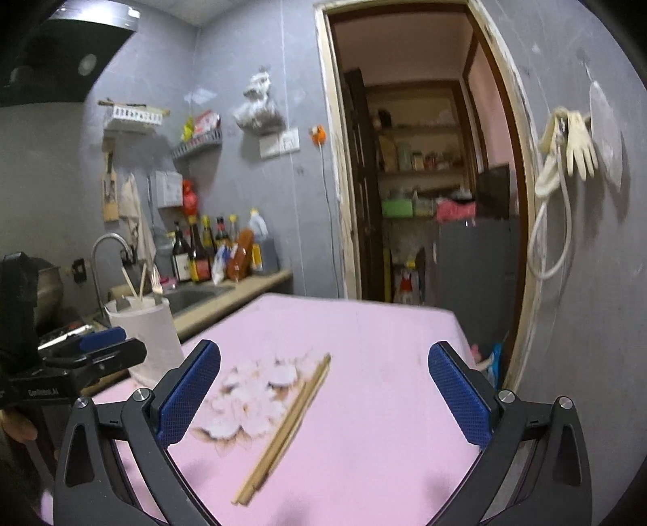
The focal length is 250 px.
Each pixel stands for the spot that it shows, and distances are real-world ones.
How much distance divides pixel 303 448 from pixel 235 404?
111mm

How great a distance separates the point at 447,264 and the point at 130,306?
1.236 m

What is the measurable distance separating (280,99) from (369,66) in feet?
4.930

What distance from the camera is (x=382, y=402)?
25.2 centimetres

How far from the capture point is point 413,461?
0.534 feet

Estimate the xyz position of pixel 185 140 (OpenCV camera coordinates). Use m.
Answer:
(-0.620, -0.594, 0.907)

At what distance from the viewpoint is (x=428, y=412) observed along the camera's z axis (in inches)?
8.63

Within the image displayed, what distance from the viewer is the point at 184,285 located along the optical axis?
910 mm

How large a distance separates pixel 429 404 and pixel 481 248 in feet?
3.526

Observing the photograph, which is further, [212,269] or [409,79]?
[409,79]

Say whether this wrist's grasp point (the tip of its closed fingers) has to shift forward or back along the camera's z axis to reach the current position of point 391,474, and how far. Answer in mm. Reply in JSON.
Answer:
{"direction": "forward", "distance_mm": 25}

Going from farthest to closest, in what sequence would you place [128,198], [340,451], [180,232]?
[180,232]
[128,198]
[340,451]

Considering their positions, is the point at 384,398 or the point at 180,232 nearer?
the point at 384,398

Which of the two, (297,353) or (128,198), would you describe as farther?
(128,198)

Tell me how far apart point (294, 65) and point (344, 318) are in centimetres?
99.3

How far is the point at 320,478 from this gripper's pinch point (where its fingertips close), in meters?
0.147

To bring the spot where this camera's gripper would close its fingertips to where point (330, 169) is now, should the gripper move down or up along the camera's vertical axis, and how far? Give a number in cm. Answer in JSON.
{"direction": "up", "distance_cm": 39.5}

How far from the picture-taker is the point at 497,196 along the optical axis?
1.061m

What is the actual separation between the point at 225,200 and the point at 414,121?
68.97 inches

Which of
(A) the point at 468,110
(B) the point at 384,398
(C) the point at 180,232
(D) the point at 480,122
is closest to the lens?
(B) the point at 384,398

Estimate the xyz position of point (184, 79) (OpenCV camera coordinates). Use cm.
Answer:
(-74.5, -103.6, 89.9)

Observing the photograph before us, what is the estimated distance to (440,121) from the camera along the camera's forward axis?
1.641m

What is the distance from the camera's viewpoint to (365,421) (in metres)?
0.227

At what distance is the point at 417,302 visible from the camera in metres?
1.749

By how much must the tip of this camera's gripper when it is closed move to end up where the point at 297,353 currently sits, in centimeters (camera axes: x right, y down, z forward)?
(-3.8, 9.6, 25.0)

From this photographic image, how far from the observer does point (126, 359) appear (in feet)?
0.398

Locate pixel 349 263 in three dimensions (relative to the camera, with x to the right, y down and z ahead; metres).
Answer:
(0.106, -0.024, 0.904)
